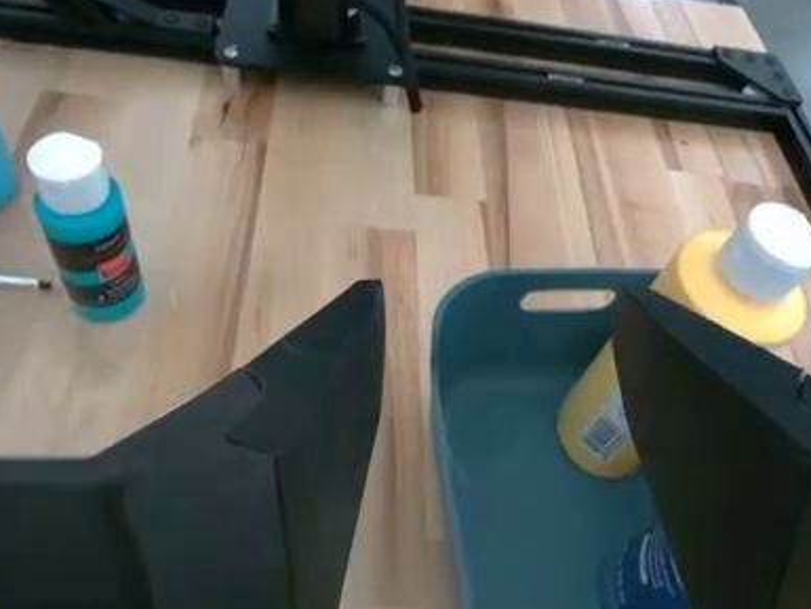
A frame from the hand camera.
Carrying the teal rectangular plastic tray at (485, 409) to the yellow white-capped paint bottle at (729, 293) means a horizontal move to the right in the frame.
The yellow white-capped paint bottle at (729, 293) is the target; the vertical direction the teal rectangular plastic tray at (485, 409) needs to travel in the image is up.
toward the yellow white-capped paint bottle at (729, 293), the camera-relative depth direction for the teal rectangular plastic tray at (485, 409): closer
